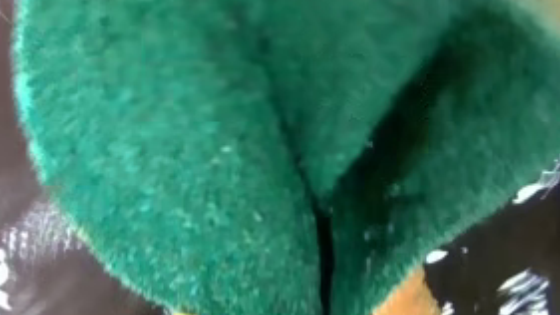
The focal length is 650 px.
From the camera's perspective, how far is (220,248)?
0.079 metres

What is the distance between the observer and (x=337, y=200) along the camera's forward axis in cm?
8.2

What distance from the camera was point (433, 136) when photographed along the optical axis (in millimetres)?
82

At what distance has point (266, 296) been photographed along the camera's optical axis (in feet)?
0.255

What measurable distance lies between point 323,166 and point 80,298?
0.054 m

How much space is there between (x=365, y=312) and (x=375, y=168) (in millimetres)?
18

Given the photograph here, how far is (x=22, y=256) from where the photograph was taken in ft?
0.349

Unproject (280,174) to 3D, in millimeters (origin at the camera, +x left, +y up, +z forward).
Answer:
(0, -2, 79)

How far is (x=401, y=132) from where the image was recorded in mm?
82

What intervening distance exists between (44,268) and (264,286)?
0.154 feet

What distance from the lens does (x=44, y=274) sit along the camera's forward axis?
10.8cm

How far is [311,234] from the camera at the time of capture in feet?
0.260

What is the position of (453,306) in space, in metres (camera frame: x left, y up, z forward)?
(-0.031, -0.027, 0.118)

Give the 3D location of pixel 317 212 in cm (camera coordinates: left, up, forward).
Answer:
(-0.5, -0.7, 8.1)

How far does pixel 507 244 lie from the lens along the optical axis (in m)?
0.113
